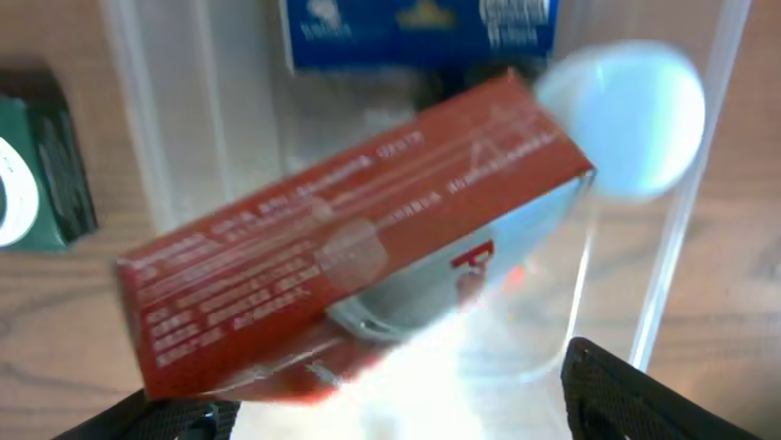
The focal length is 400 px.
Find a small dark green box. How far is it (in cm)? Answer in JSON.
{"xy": [35, 171], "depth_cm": 15.6}
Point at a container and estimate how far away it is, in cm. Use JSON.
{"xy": [690, 183], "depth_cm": 20.6}
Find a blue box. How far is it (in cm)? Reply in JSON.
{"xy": [415, 29], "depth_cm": 14.0}
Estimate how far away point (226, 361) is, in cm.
6.2
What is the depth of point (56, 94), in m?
0.17
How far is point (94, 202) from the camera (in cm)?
18.6
